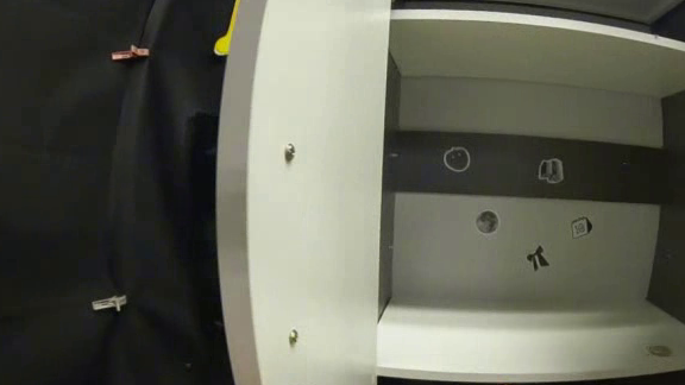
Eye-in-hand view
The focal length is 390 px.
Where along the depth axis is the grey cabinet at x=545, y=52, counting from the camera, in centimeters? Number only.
43.8

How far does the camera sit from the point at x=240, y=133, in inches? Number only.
5.6

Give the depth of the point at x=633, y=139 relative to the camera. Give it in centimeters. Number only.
54.1

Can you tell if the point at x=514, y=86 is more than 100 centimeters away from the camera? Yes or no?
no

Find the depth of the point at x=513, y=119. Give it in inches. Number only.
23.7

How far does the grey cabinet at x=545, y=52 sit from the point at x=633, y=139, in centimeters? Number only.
29.3

